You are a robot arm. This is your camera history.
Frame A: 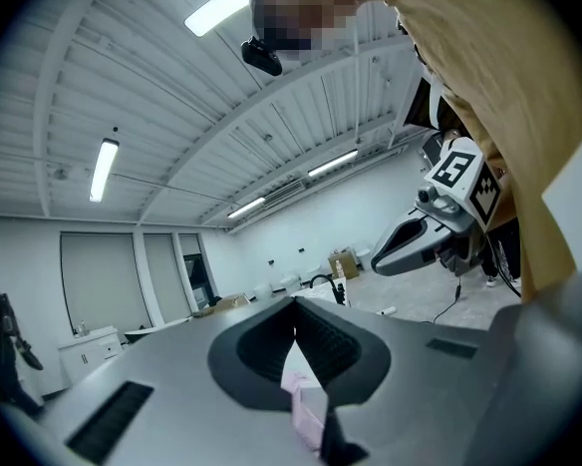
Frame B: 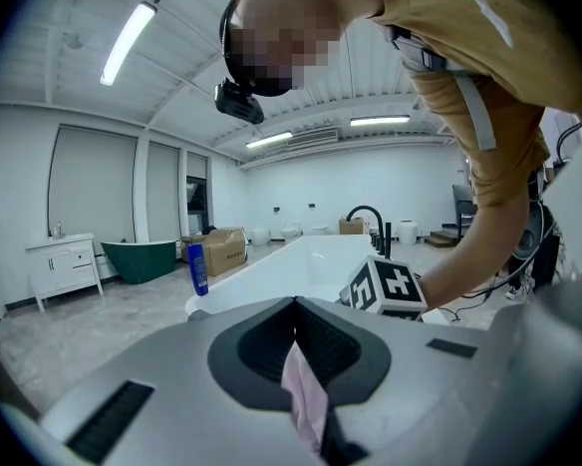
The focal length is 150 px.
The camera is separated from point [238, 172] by 4.49m.
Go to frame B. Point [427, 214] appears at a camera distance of 3.14m.
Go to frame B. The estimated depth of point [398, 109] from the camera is 2.06m.
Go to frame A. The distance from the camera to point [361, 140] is 2.45m.
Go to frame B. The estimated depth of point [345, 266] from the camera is 1.51m.
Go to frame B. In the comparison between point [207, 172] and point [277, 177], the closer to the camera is point [207, 172].
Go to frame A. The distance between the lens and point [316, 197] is 4.44m.
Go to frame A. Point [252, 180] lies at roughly 3.22m from the camera.
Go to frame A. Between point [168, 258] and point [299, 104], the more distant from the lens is point [168, 258].
